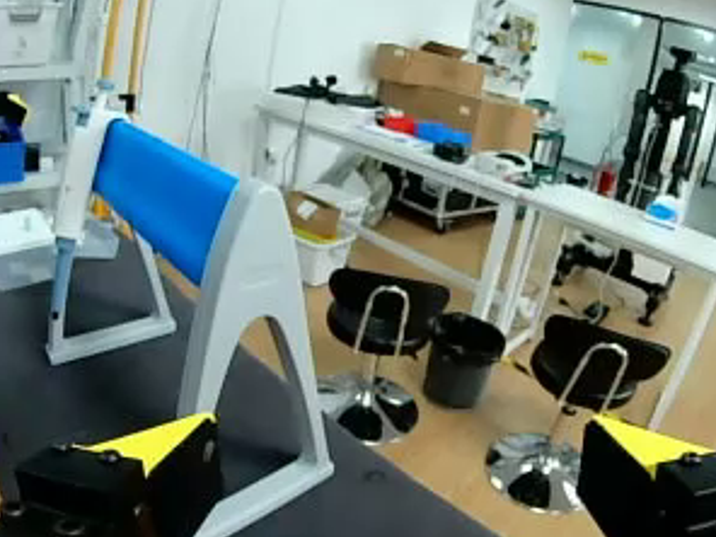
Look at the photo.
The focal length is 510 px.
From the viewpoint of this photo, the spot at pixel (6, 160) is one hundred forty-nine centimetres away.
The z-distance from the camera to the spot at pixel (434, 448) is one hundred fifty-seven centimetres.
The segment joining the spot at pixel (366, 313) and the spot at pixel (6, 160) has a length of one hundred forty centimetres.
From the lens, the spot at pixel (366, 313) is about one hundred thirty-one centimetres away.
Measured in 3D, the distance from the spot at pixel (434, 448) to the spot at pixel (143, 351) is one hundred twenty-four centimetres.
In camera coordinates, the spot at pixel (143, 351) has a depth of fifty-five centimetres.
From where the picture was taken, the spot at pixel (318, 187) is about three hundred fourteen centimetres away.
Of the spot at pixel (289, 129) and the spot at pixel (15, 90), the one in front from the camera's view is the spot at pixel (15, 90).
